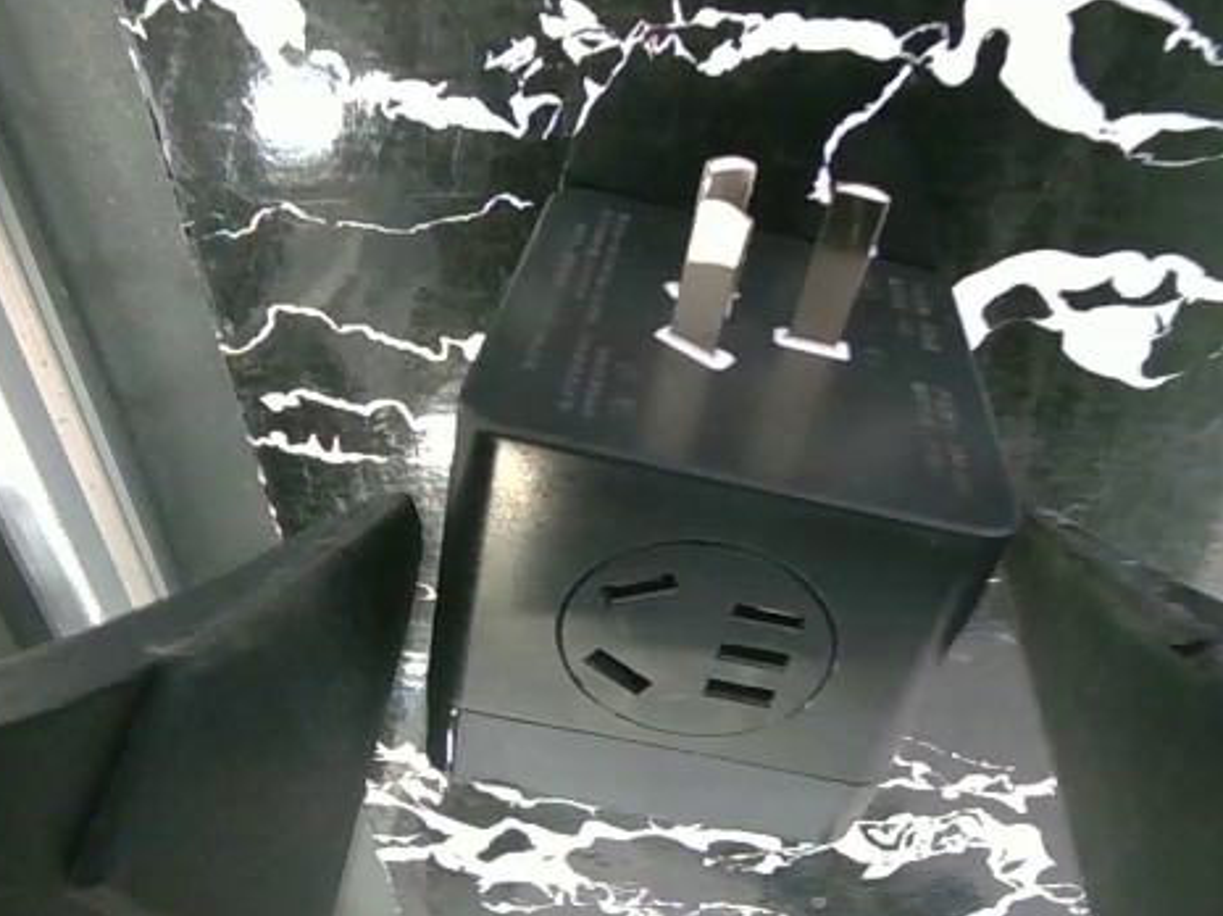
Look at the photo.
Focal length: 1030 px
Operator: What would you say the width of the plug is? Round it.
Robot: roughly 2 in
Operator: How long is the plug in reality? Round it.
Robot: roughly 3 in
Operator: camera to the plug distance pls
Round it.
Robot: roughly 4 in
